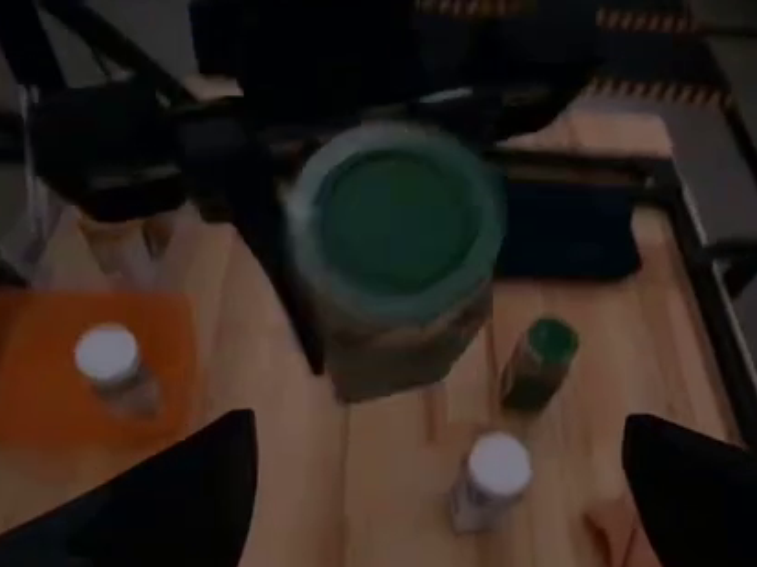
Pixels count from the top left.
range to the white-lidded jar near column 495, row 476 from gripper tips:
34.2 cm
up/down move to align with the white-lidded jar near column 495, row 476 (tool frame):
down 19.4 cm
